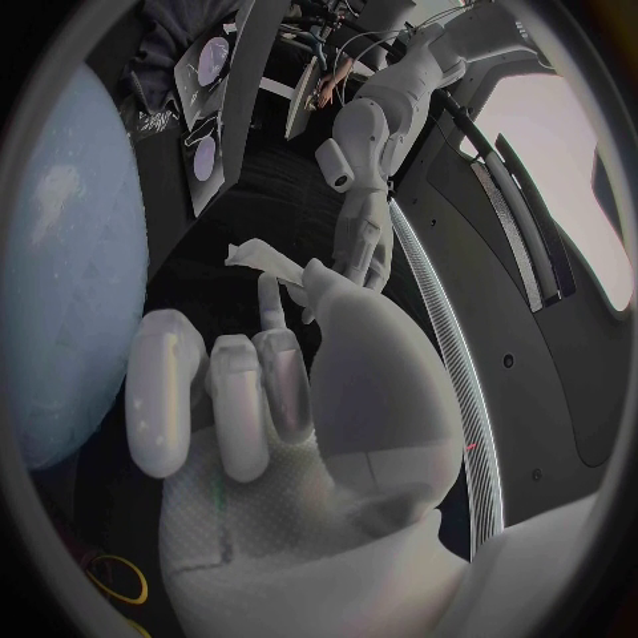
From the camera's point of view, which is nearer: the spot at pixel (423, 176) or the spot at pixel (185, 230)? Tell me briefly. The spot at pixel (185, 230) is closer to the camera.
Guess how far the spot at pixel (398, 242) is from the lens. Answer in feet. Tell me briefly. That's 6.9 ft.
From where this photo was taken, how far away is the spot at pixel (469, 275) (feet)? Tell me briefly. 4.0 ft.
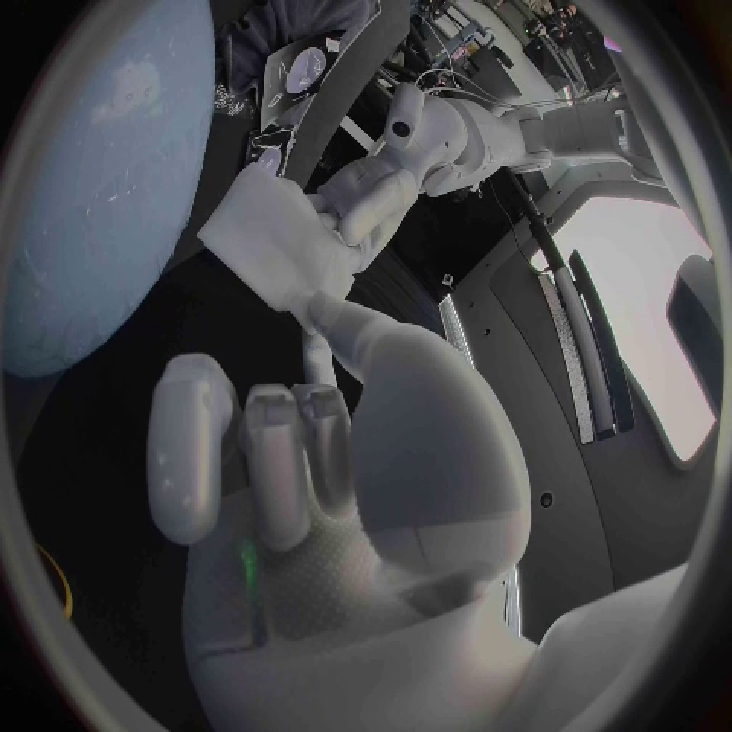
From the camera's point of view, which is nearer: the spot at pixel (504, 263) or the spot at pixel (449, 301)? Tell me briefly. The spot at pixel (504, 263) is closer to the camera.
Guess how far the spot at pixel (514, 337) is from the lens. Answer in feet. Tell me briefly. That's 5.2 ft.
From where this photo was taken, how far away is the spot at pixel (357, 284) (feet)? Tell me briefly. 4.7 ft.
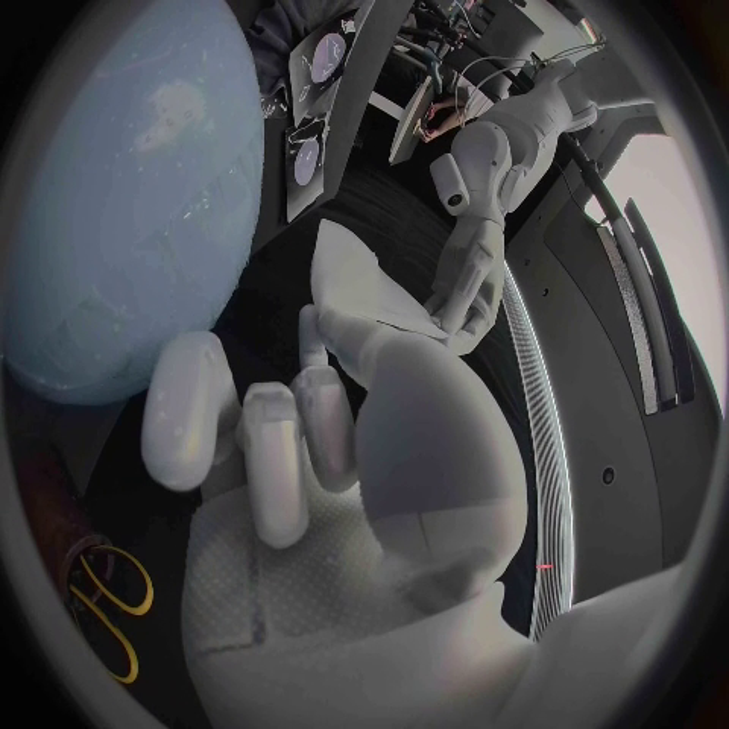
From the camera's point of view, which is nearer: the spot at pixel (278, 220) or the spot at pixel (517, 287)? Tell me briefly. The spot at pixel (278, 220) is closer to the camera.
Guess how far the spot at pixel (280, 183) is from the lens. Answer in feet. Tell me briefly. That's 1.0 ft.
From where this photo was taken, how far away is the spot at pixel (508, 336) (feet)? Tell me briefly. 5.6 ft.
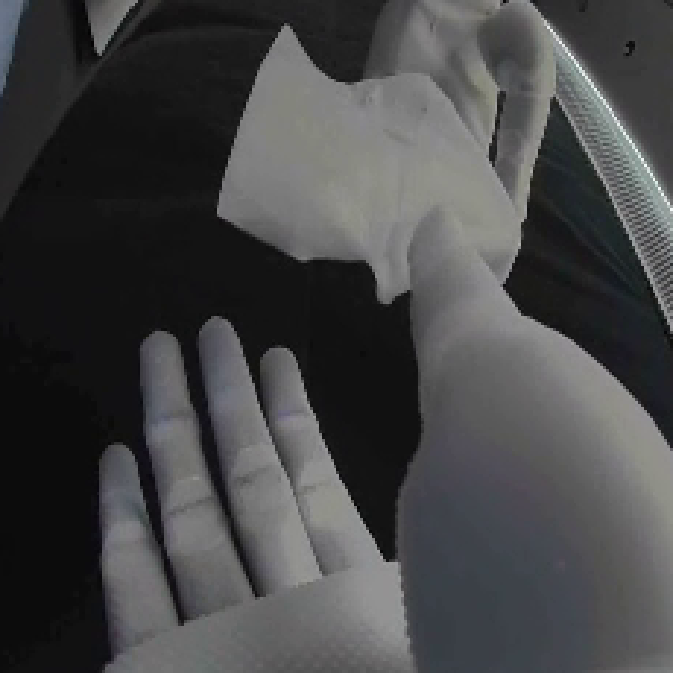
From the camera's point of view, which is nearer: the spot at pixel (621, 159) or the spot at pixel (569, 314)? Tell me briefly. The spot at pixel (569, 314) is closer to the camera.
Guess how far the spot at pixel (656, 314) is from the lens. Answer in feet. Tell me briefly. That's 4.2 ft.
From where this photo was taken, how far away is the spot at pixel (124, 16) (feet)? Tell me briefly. 1.2 ft.
